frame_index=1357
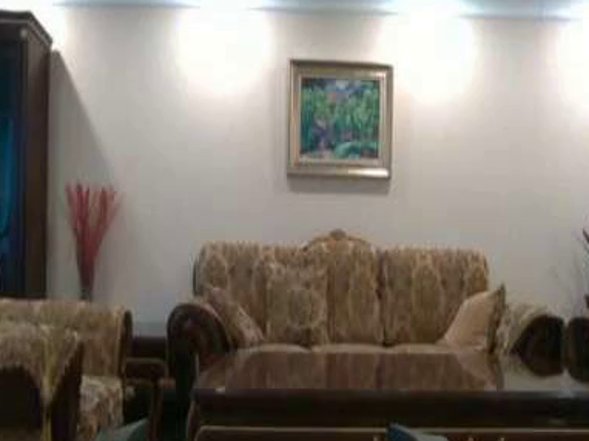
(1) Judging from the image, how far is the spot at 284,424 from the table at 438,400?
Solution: about 0.52 m
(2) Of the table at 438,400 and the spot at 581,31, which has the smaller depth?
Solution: the table at 438,400
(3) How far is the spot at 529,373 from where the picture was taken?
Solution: about 2.14 m
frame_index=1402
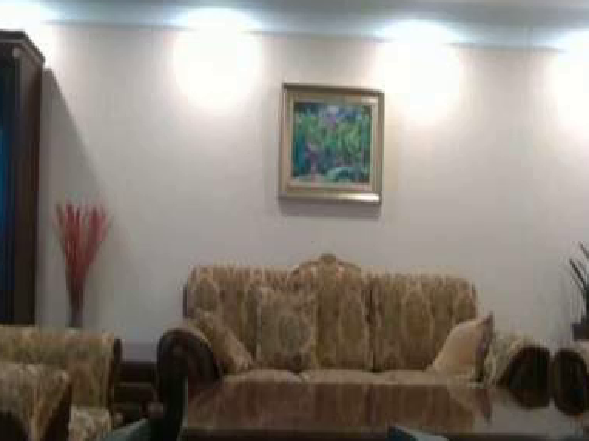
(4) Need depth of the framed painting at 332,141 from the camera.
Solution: about 3.87 m
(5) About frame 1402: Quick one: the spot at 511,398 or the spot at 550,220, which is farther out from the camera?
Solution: the spot at 550,220
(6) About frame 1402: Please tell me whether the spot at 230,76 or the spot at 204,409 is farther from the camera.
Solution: the spot at 230,76
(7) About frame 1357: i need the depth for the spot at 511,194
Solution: about 3.99 m
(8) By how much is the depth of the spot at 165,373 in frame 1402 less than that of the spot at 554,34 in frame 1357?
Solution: 1.41 m
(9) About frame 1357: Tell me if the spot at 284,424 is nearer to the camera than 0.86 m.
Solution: no
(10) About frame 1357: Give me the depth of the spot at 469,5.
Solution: about 4.06 m
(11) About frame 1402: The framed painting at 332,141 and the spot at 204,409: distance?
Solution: about 2.33 m
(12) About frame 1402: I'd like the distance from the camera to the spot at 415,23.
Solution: about 4.04 m
